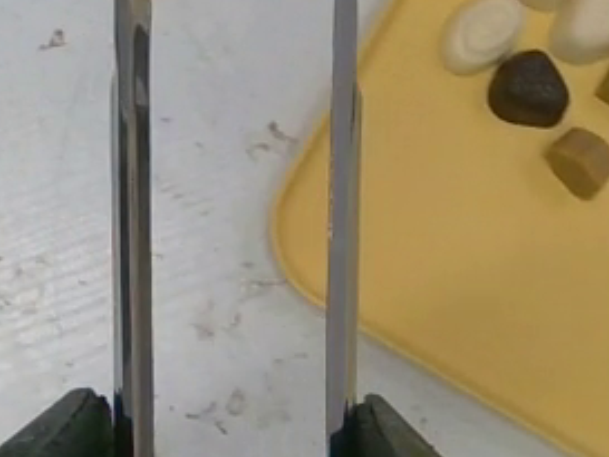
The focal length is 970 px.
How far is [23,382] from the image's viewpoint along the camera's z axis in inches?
14.49

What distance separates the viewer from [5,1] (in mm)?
385

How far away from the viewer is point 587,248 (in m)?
0.40

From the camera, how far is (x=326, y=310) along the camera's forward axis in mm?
382

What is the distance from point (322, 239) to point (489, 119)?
0.09 metres

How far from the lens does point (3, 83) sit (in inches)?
14.98

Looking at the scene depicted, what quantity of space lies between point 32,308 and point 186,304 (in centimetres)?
6.0

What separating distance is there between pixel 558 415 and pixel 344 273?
0.348 ft

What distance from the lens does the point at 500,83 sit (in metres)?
0.40

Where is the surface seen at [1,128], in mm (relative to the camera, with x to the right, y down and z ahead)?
(-120, -39, 378)

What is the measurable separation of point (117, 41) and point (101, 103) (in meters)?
0.03

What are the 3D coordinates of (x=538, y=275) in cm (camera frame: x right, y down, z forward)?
(9.5, 2.0, 39.9)

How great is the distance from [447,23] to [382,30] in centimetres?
2.7

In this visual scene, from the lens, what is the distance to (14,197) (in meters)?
0.38

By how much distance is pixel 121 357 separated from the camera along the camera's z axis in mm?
371

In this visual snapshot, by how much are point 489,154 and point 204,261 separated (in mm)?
125

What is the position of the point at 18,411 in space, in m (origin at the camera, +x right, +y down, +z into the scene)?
(-0.111, 0.071, 0.367)

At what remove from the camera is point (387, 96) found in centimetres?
39.9
